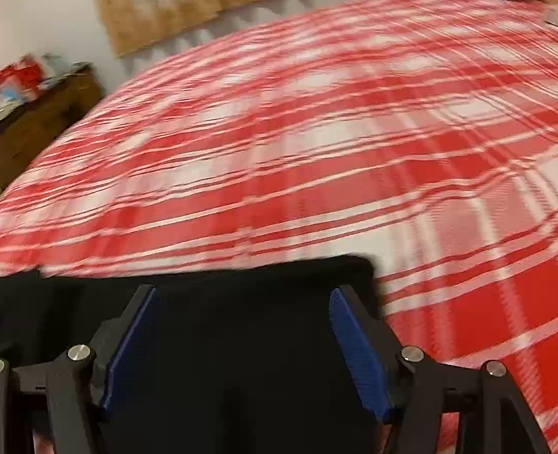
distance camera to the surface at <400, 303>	15.2 centimetres
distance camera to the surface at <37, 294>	21.8 centimetres
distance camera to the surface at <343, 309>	10.8 centimetres
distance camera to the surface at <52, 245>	32.8 centimetres
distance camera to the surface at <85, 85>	197.3 centimetres
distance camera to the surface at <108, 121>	66.9 centimetres
